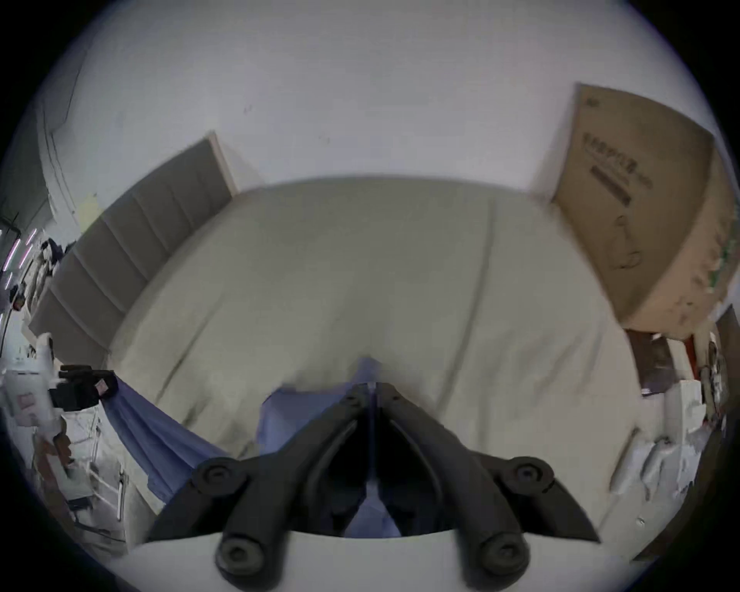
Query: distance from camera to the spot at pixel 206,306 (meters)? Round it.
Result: I'd say 0.43 m.
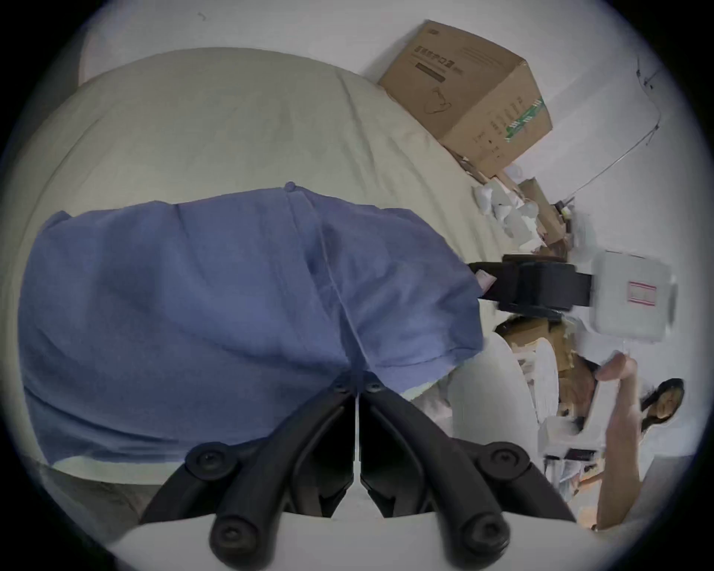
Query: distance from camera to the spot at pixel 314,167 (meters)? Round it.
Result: I'd say 0.21 m.
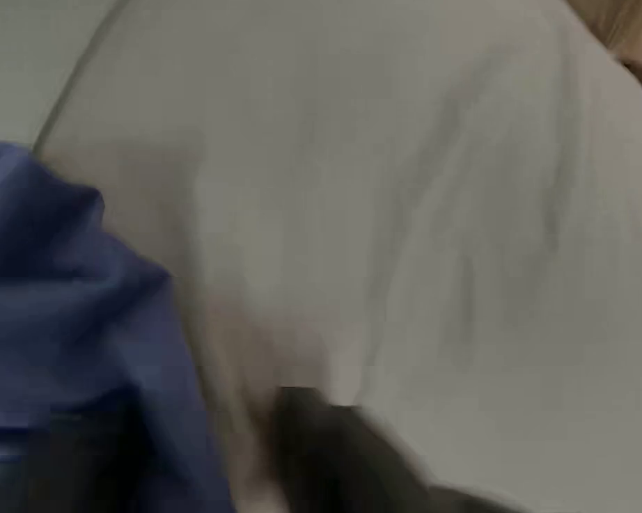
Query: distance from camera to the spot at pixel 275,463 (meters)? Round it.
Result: I'd say 0.10 m.
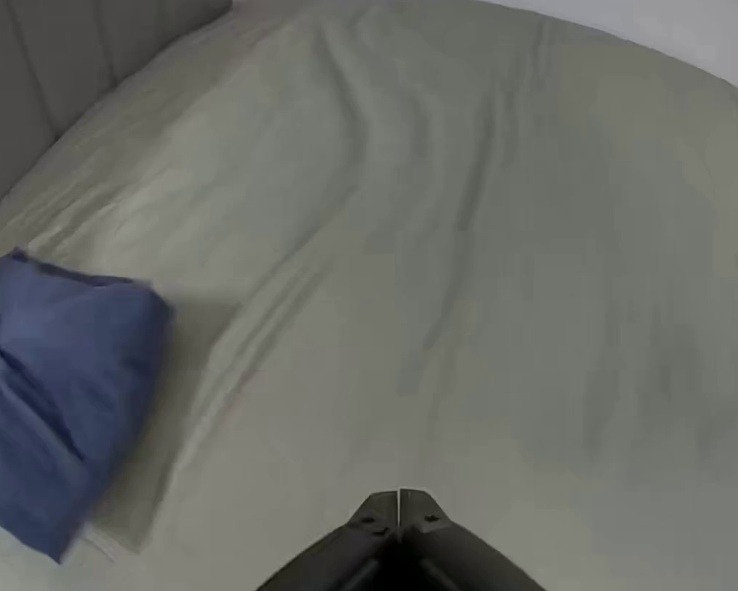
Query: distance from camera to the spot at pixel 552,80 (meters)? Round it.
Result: I'd say 0.50 m.
